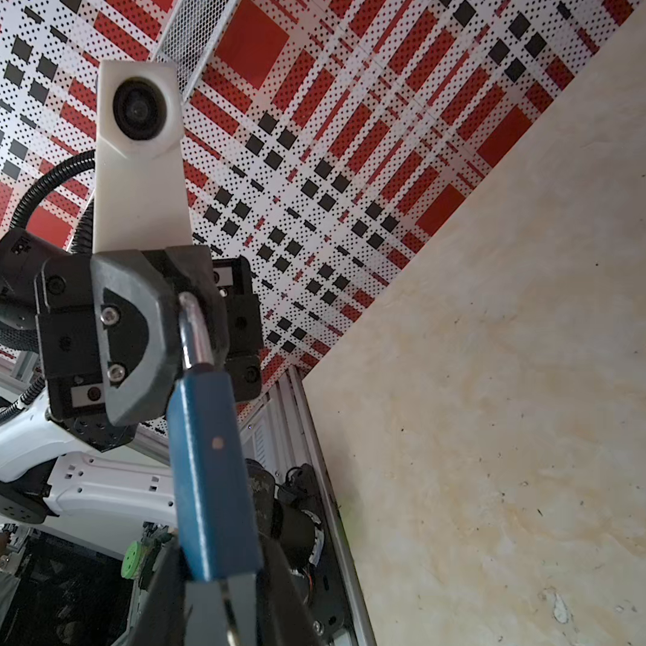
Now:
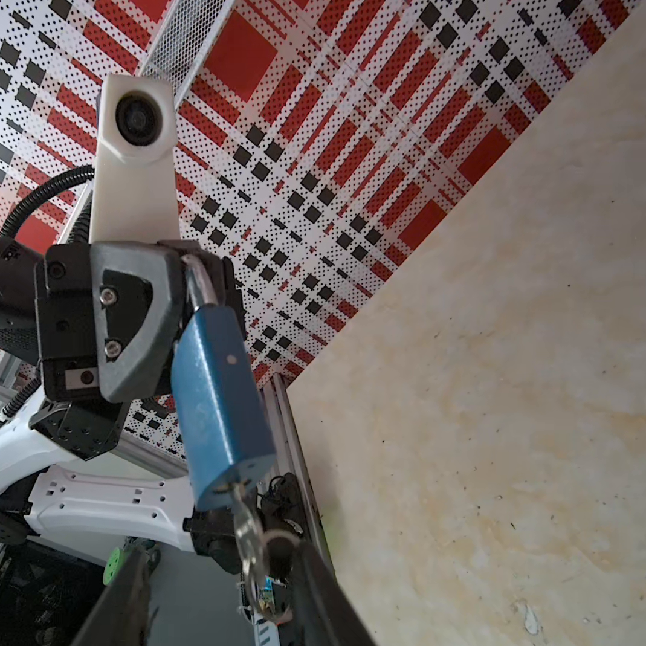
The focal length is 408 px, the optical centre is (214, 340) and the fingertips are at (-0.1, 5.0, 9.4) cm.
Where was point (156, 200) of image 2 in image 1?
[163, 198]
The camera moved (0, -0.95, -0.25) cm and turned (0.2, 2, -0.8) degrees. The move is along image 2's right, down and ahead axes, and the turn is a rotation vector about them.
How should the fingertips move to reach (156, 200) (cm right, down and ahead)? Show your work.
In image 1: (163, 198)
Lens distortion: small
With the camera's turn undone = (163, 198) rotated by (-0.2, -2, 0.8) degrees = (151, 198)
Shift in x = 151 - 156 = -5 px, too small to triangulate
Estimated depth ~ 20.9 cm
Right of the camera ~ -3.0 cm
Down from the camera ~ -6.7 cm
Offset = (right, down, depth) - fingertips = (-3.0, -6.7, 20.9) - (-0.1, 5.0, 9.4) = (-2.9, -11.7, 11.5) cm
Between the fingers? no
